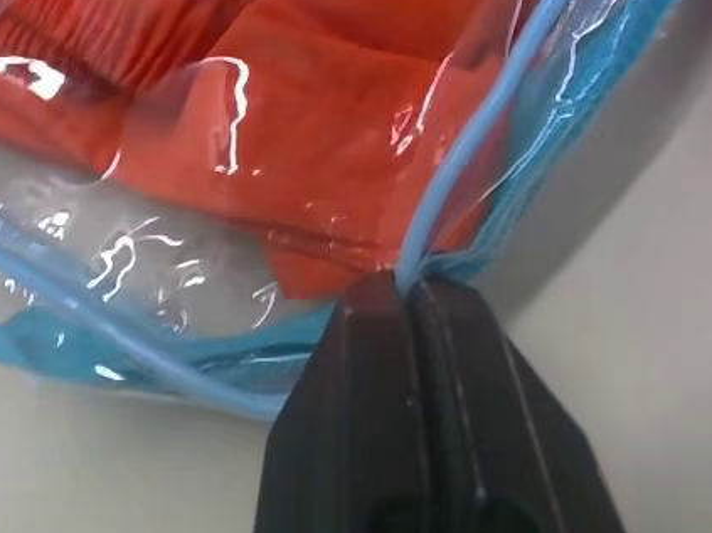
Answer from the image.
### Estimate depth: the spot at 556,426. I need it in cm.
Depth: 6.4 cm.

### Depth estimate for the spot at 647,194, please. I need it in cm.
That's 10.3 cm.

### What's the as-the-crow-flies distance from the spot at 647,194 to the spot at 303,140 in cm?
About 5.6 cm apart.

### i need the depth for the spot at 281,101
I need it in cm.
Roughly 11.3 cm.

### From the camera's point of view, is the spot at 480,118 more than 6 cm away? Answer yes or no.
Yes

